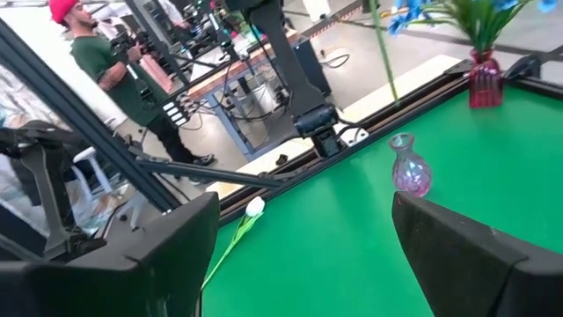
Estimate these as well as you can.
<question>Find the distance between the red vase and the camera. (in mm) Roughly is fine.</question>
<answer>523</answer>
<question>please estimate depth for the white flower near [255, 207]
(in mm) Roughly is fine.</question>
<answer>600</answer>
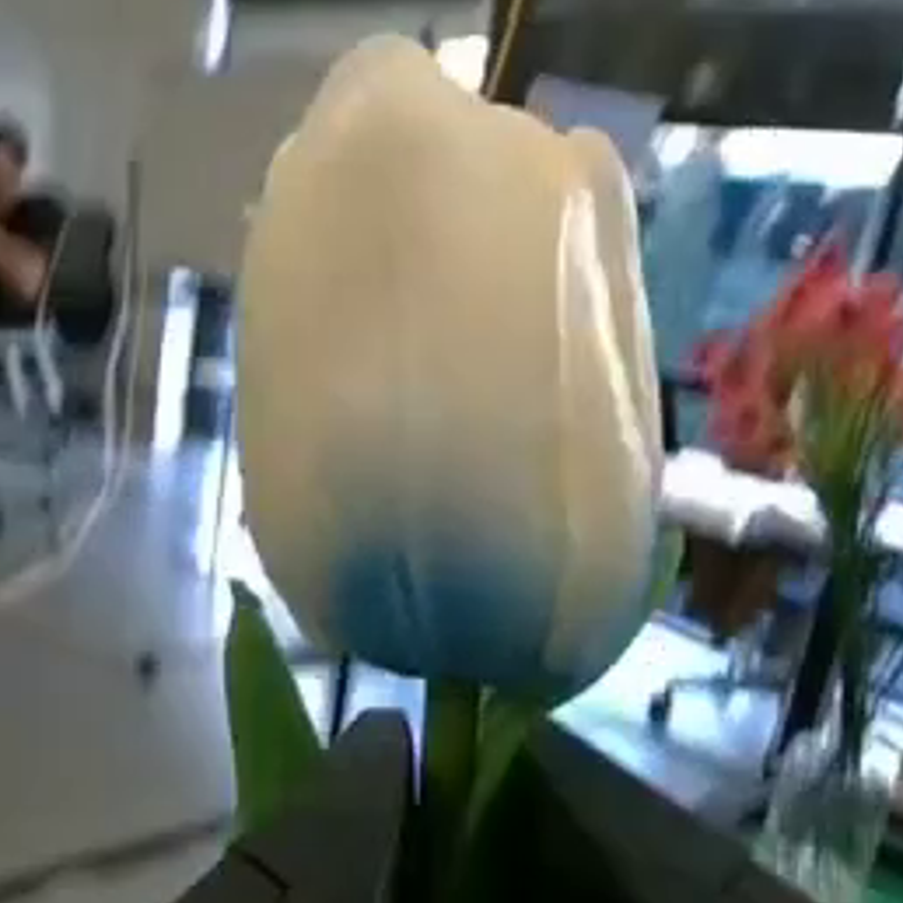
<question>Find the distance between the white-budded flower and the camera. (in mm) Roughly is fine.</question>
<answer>86</answer>
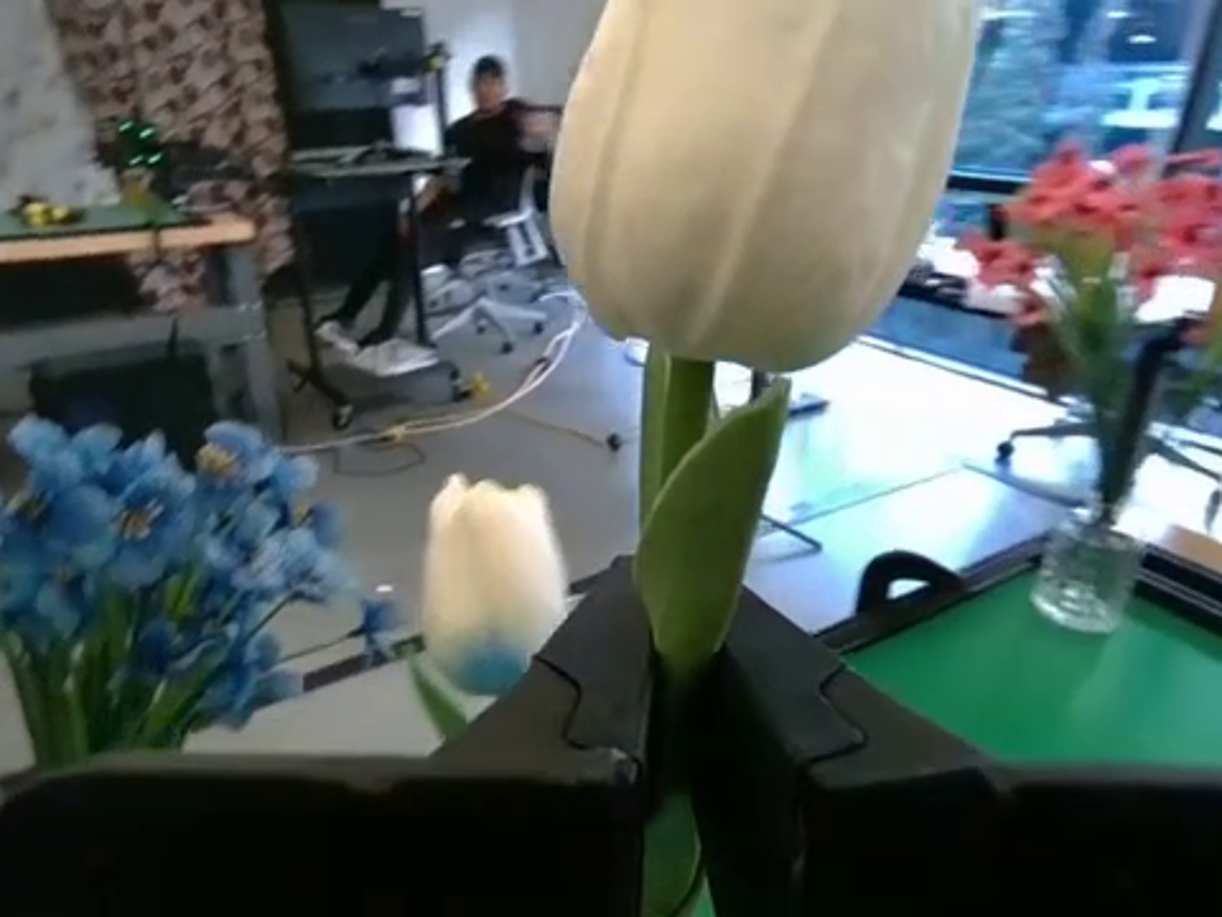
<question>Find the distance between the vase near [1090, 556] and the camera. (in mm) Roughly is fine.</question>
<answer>661</answer>
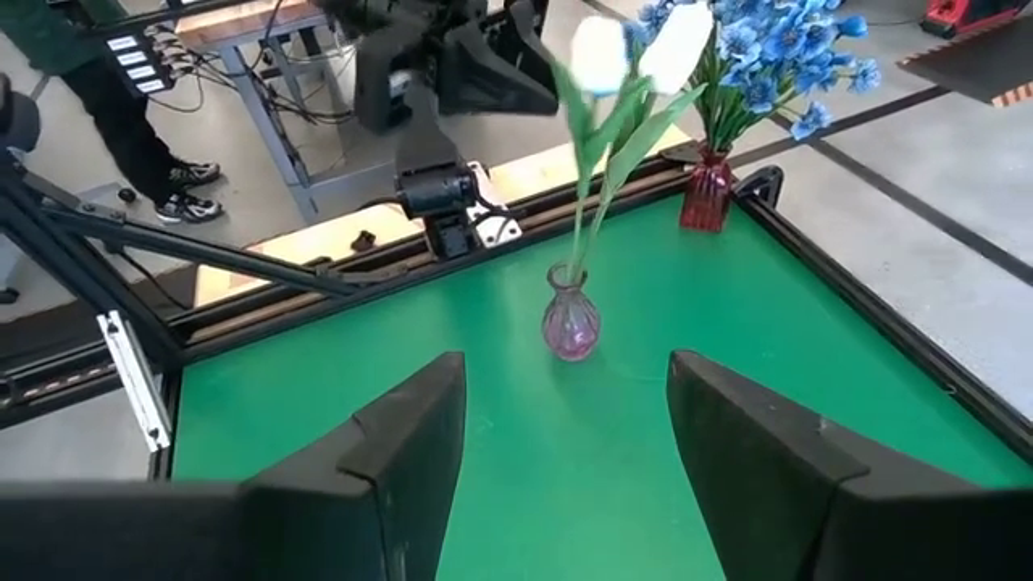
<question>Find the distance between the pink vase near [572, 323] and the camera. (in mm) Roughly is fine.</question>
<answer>512</answer>
